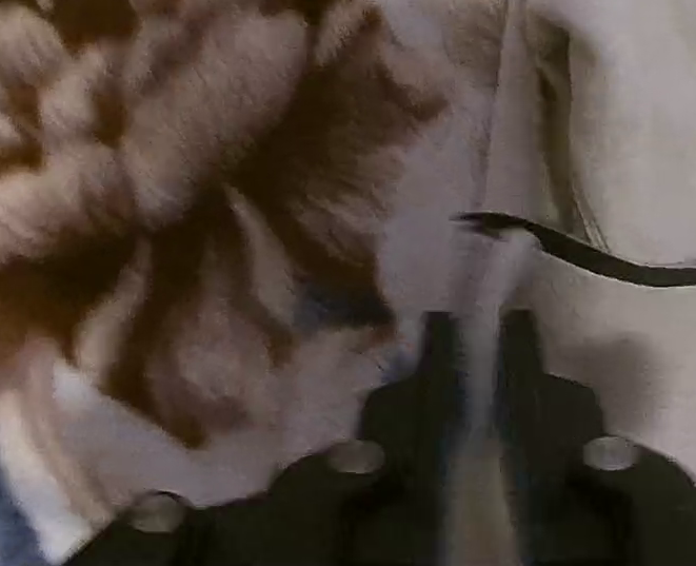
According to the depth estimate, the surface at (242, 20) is 13.3 centimetres from the camera.
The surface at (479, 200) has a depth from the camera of 15.0 centimetres.
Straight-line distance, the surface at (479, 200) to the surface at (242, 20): 6.9 centimetres.
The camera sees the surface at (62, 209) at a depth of 12.8 centimetres.
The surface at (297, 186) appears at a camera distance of 14.0 centimetres.
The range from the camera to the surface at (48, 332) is 13.0 centimetres.
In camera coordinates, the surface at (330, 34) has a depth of 13.8 centimetres.
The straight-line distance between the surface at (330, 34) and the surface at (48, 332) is 9.1 centimetres.
